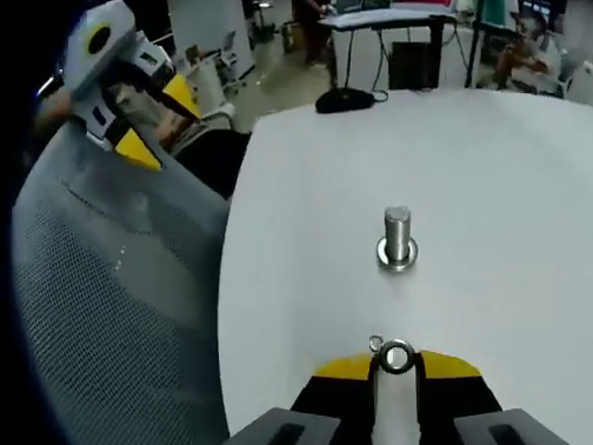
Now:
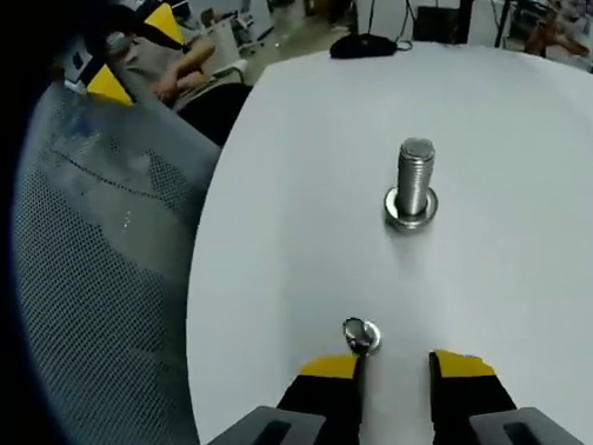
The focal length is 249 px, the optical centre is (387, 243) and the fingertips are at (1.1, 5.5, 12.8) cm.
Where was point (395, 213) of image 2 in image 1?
[386, 259]
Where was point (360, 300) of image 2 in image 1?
[362, 327]
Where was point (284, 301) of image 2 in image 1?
[300, 331]
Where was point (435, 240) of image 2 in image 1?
[420, 278]
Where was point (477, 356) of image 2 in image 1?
[463, 358]
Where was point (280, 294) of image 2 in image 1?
[297, 325]
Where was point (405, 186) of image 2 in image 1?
[391, 240]
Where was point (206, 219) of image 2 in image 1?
[226, 266]
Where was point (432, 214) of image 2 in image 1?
[414, 258]
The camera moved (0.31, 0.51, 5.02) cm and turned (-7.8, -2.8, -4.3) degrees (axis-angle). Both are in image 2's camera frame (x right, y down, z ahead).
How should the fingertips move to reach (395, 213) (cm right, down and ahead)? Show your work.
In image 1: (386, 259)
Lens distortion: too large to triangulate
Depth by eye ≈ 16.6 cm
Right of the camera = (x - centre x) * depth / focal length = (395 - 387) * 16.6 / 249 = 0.5 cm
Down from the camera = (y - centre y) * depth / focal length = (213 - 243) * 16.6 / 249 = -2.0 cm
From the fingertips = (right, down, depth) - fingertips = (0.5, -2.0, 16.6) - (1.1, 5.5, 12.8) = (-0.6, -7.5, 3.8) cm
If I closed now, would that point be between the fingertips? no
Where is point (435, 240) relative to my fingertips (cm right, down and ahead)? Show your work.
In image 1: (420, 278)
Lens distortion: small
Corrected for the turn = (420, 278) rotated by (7.8, 2.8, 4.3) degrees = (431, 247)
Disparity in y = 247 - 240 = 7 px, too small to triangulate
Depth by eye ≈ 17.5 cm
Right of the camera = (x - centre x) * depth / focal length = (435 - 387) * 17.5 / 249 = 3.4 cm
Down from the camera = (y - centre y) * depth / focal length = (240 - 243) * 17.5 / 249 = -0.2 cm
From the fingertips = (right, down, depth) - fingertips = (3.4, -0.2, 17.5) - (1.1, 5.5, 12.8) = (2.3, -5.7, 4.7) cm
If I closed now, would that point be between the fingertips? no
